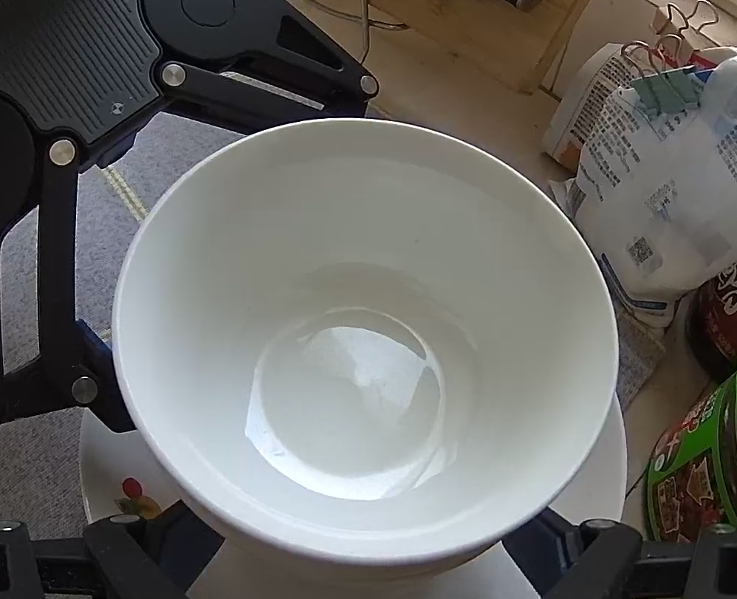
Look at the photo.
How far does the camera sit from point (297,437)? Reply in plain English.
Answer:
Close to 5.0 inches.
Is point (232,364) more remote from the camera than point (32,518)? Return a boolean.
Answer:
false
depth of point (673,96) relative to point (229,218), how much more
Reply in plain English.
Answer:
Something like 3.4 inches.
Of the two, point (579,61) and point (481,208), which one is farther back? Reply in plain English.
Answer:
Looks like point (579,61).
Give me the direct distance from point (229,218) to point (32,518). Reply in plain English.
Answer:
My estimate is 6.2 inches.
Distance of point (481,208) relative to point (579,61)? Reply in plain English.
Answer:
~10.2 inches
